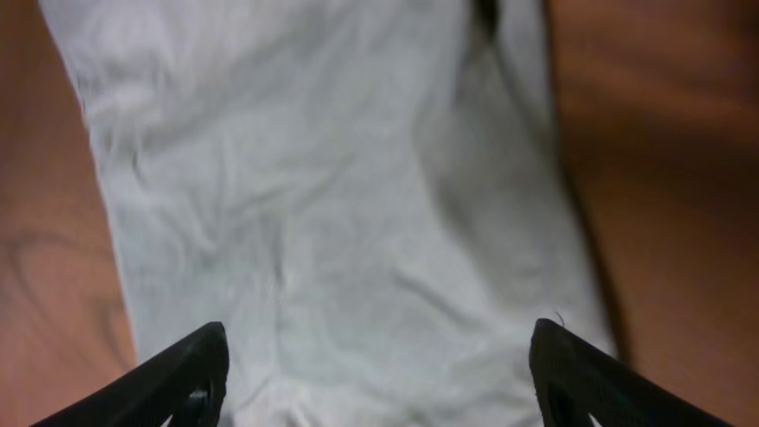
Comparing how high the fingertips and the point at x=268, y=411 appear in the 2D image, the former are higher.
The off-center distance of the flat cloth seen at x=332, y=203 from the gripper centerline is 2.5 centimetres to the left.
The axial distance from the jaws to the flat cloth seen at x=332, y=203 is 12.6 centimetres.
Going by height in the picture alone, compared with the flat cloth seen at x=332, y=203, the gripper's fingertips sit lower.
